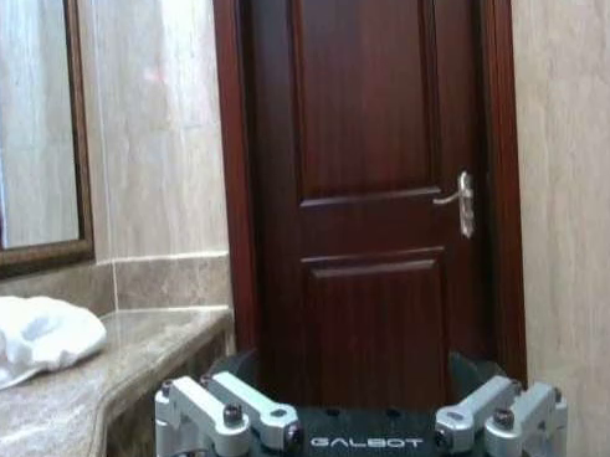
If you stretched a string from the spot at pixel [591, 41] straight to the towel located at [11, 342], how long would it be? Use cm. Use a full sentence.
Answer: Measured point to point, the spot at pixel [591, 41] and the towel located at [11, 342] are 145.3 cm apart.
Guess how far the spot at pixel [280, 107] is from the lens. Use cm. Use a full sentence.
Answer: The spot at pixel [280, 107] has a depth from the camera of 131.1 cm.
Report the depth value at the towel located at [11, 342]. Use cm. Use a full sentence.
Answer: From the viewpoint of this photo, the towel located at [11, 342] is 76.3 cm away.
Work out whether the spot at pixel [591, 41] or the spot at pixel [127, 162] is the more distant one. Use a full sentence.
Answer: Of the spot at pixel [591, 41] and the spot at pixel [127, 162], the one with the larger depth is the spot at pixel [127, 162].
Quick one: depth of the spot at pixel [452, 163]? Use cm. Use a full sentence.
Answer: The range from the camera to the spot at pixel [452, 163] is 122.5 cm.
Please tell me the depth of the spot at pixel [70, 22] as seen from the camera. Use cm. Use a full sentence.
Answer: From where the picture was taken, the spot at pixel [70, 22] is about 117.0 cm away.
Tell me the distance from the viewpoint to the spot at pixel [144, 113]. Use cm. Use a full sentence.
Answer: The distance between the lens and the spot at pixel [144, 113] is 128.9 cm.
